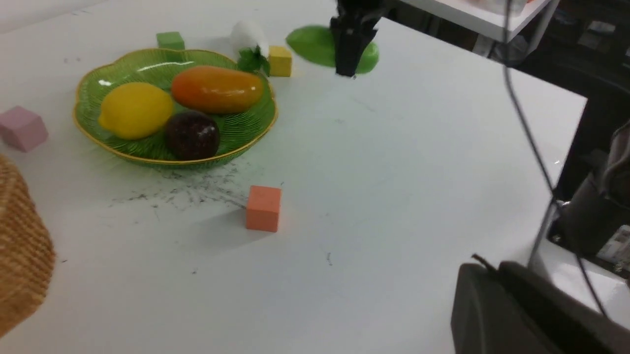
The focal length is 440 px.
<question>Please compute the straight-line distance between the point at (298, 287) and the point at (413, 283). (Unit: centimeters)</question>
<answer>12</answer>
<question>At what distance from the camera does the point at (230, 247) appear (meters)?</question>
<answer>0.46</answer>
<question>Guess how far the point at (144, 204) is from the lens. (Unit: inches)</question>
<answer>19</answer>
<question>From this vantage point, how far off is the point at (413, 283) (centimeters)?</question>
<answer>45</answer>
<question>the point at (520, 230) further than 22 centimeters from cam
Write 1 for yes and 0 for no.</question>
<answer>1</answer>
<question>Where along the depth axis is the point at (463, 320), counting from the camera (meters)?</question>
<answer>0.11</answer>
